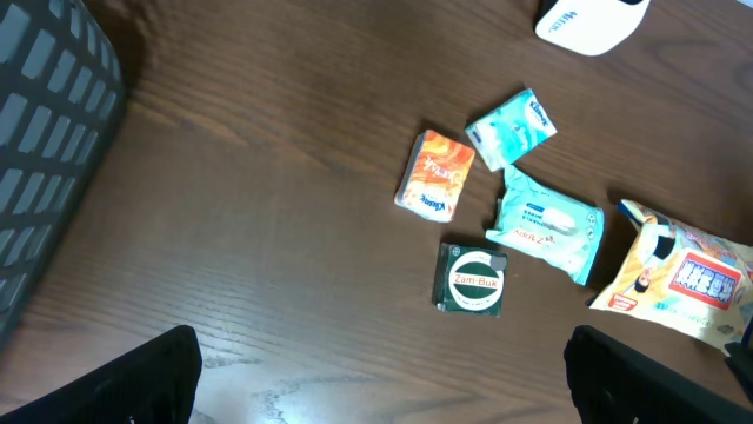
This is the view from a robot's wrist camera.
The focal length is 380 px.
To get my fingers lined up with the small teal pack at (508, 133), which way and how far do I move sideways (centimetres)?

From here, 12.4 centimetres right.

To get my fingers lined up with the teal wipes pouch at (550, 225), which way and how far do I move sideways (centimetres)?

From here, 16.5 centimetres right.

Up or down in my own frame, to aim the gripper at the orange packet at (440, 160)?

You'd move down.

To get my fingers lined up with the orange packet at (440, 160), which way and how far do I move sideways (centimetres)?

From here, 5.6 centimetres right.

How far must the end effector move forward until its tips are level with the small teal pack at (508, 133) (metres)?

Approx. 0.293 metres.

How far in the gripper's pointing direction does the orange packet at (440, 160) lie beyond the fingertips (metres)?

0.266 metres more.

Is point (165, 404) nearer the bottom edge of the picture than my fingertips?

Yes.

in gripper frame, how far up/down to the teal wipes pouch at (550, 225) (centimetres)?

Move 10.2 centimetres down.

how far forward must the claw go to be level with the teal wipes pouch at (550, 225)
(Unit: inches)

10.1 inches along the approach axis.

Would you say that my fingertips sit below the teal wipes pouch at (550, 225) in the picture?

Yes.

